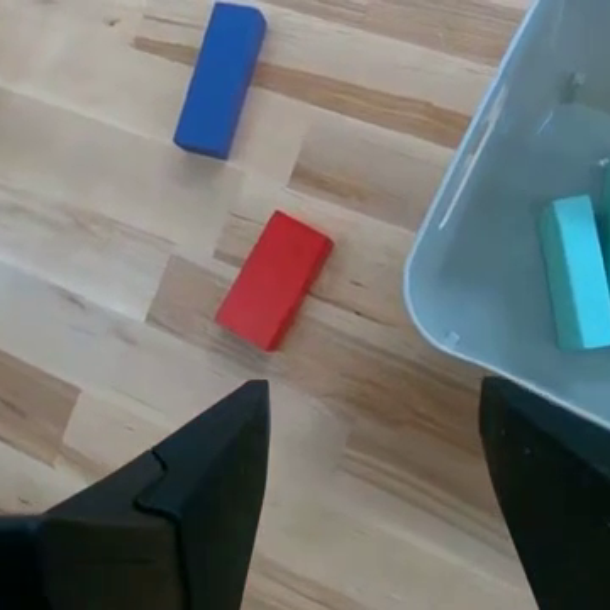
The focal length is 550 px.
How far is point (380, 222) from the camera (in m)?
0.267
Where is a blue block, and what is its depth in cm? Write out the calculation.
Pixel: (226, 61)
Opposite edges: (195, 71), (248, 87)
Apparent size = √((248 - 195)² + (87 - 71)²) = 55 px
Actual size ≈ 2.8 cm
Depth = focal length · actual size / apparent size = 550 · 2.8 / 55 = 28.0 cm
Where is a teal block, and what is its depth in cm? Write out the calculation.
Pixel: (580, 295)
Opposite edges: (564, 199), (589, 347)
Apparent size = √((589 - 564)² + (347 - 199)²) = 150 px
Actual size ≈ 6.0 cm
Depth = focal length · actual size / apparent size = 550 · 6.0 / 150 = 22.0 cm
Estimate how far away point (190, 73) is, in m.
0.292
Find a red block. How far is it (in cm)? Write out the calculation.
Pixel: (290, 253)
Opposite edges: (243, 338), (304, 226)
Apparent size = √((304 - 243)² + (338 - 226)²) = 128 px
Actual size ≈ 5.9 cm
Depth = focal length · actual size / apparent size = 550 · 5.9 / 128 = 25.4 cm
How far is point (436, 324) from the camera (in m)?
0.258
